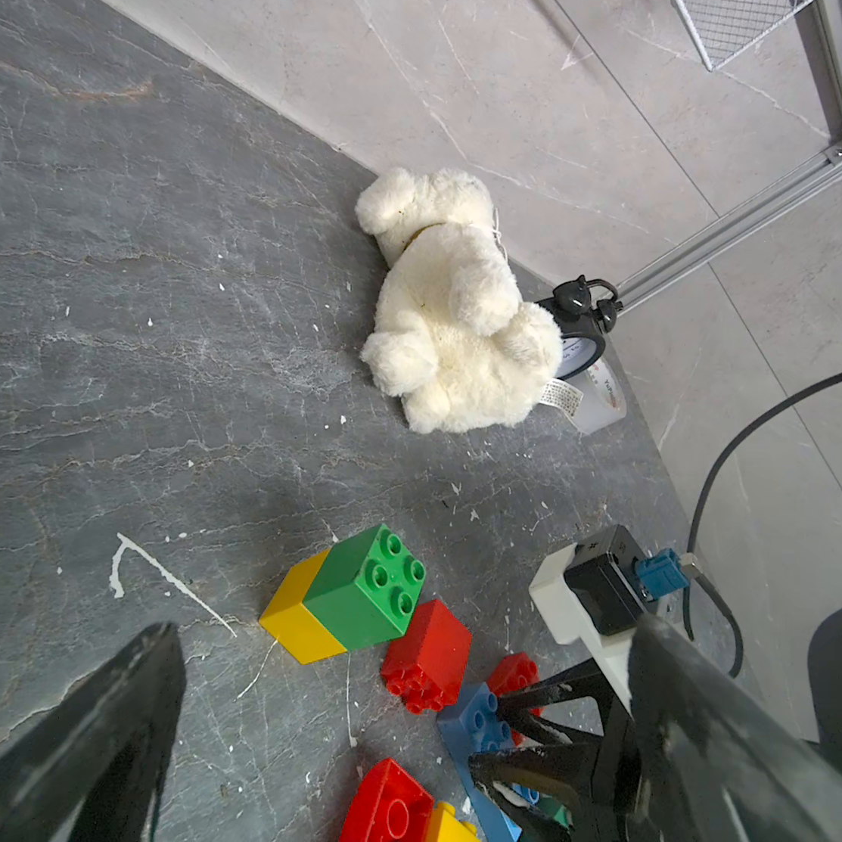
What is the remaining forward travel for the fingers to reach the white tag seen at x=563, y=398, in metres? 0.290 m
Which direction and how far sideways to align the fingertips with the plush toy seen at x=455, y=312, in metres? 0.033 m right
left/right distance from the fingertips to the white tag seen at x=563, y=398
Measure in metres. 0.127 m right
